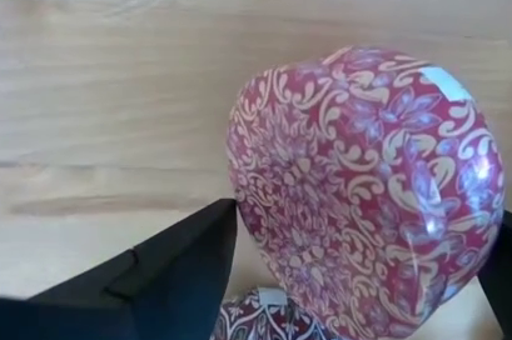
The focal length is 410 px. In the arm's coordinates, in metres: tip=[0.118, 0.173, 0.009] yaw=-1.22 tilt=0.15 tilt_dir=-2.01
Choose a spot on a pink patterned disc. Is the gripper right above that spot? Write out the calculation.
Pink patterned disc: pixel (367, 176)
Where the gripper would land: (356, 217)
Gap right in the picture ≈ -0.004 m
Gap up in the picture ≈ 0.027 m
Picture right, in the arm's axes = (cos(yaw), sin(yaw)) = (cos(-1.22), sin(-1.22)) = (0.344, -0.939)
Picture up, in the arm's axes = (-sin(yaw), cos(yaw)) = (0.939, 0.344)
Move = gap right * picture right + gap up * picture up = -0.004 * (0.344, -0.939) + 0.027 * (0.939, 0.344) = (0.024, 0.013) m
New position = tip + move = (0.118, 0.173) + (0.024, 0.013) = (0.142, 0.186) m
Distance to move = sqrt(0.024^2 + 0.013^2) = 0.027 m
Lined up (within 0.02 m)? 0.027 >= 0.02, so no
